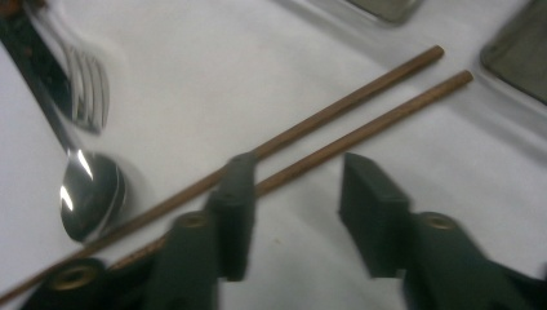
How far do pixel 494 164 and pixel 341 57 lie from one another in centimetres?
9.0

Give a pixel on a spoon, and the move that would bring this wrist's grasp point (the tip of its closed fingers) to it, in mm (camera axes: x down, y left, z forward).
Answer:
(90,194), offset (11, 92, 15)

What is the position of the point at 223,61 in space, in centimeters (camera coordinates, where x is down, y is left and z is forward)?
(-5.3, 2.8, 15.9)

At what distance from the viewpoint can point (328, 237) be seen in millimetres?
125

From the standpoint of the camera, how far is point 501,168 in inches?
4.95

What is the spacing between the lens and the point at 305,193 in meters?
0.13

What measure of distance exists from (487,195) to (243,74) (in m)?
0.13

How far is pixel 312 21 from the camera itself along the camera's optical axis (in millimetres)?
162

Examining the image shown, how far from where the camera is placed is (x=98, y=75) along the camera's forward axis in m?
0.16

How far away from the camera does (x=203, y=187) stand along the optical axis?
0.14 m

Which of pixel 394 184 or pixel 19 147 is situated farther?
pixel 19 147

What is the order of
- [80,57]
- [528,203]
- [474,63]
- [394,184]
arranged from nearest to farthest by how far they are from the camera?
[394,184] < [528,203] < [474,63] < [80,57]

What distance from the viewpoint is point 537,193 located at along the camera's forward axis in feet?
0.40

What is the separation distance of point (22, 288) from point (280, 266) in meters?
0.12

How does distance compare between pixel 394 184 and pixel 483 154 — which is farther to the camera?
pixel 483 154

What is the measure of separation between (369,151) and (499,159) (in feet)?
0.19

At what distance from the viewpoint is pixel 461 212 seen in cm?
12.2

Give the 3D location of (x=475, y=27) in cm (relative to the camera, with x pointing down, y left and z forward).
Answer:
(-6.8, -10.9, 14.9)
